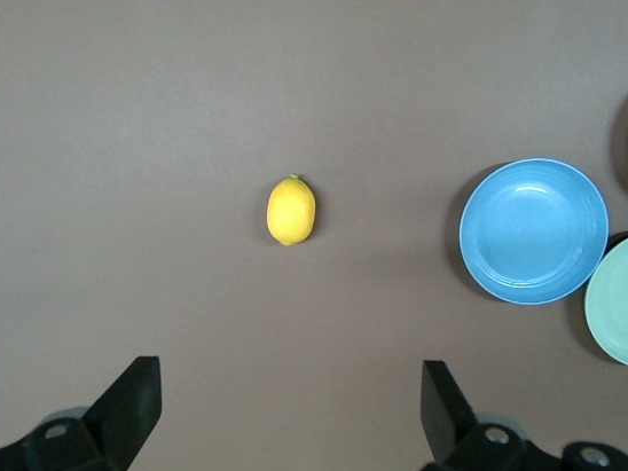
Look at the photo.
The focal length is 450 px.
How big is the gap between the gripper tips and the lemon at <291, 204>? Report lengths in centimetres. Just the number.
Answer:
40.1
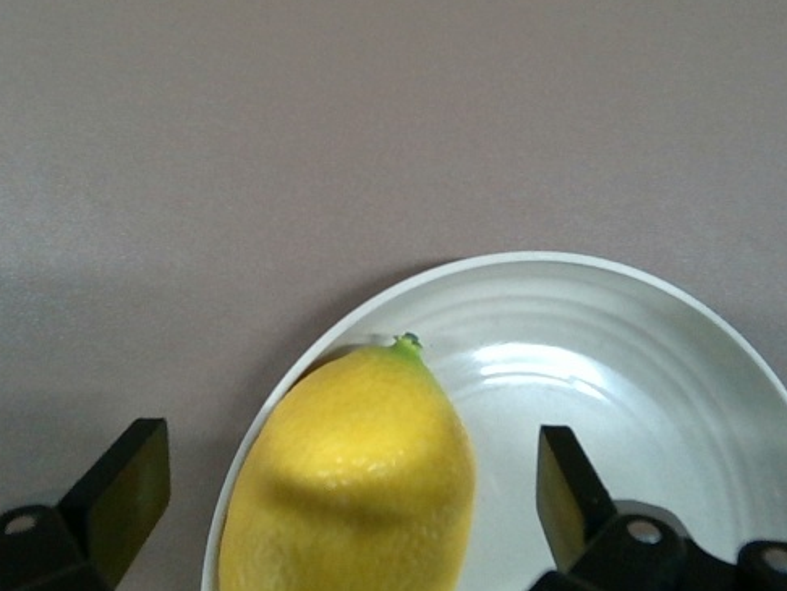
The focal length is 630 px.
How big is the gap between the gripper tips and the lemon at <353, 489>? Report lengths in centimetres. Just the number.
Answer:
2.1
